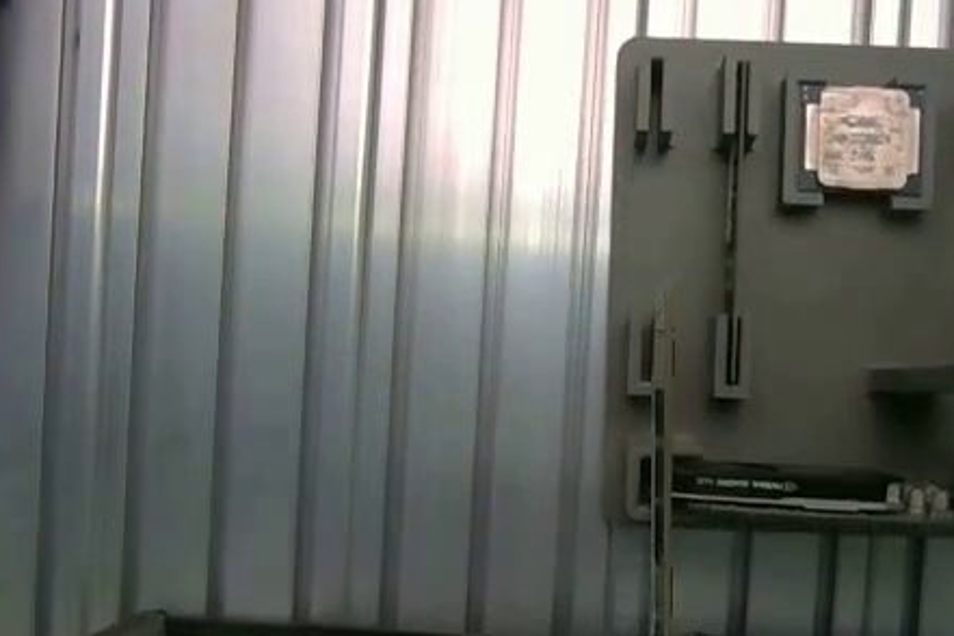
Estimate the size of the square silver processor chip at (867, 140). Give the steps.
Physical size ≈ 4.3 cm
Endpoints: (866, 188), (870, 86)
Size in the image = √((870 - 866)² + (188 - 86)²) = 102 px
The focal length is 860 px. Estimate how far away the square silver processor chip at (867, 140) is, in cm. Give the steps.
Depth = focal length · physical size / size in the image = 860 · 4.3 / 102 = 36.3 cm
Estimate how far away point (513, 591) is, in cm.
38.3
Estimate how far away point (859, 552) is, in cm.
38.6
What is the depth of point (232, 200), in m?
0.382
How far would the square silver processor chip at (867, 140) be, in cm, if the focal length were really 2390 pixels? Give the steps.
Depth = focal length · physical size / size in the image = 2390 · 4.3 / 102 = 100.8 cm
